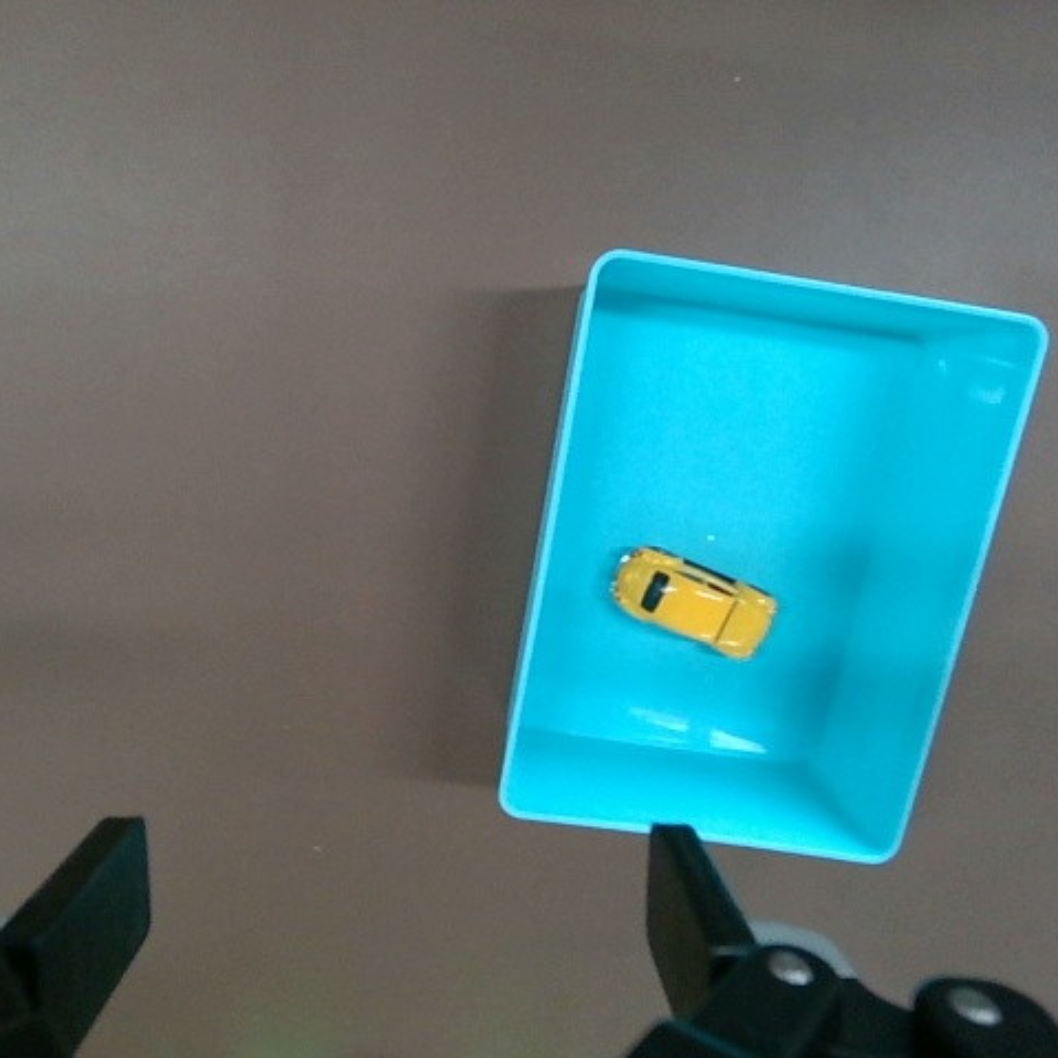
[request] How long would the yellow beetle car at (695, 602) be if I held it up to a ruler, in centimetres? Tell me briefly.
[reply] That's around 10.3 centimeters.
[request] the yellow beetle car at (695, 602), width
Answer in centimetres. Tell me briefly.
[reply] I'd say 4.4 centimeters.
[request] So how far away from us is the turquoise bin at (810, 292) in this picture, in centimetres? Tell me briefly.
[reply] The depth is 44.8 centimeters.
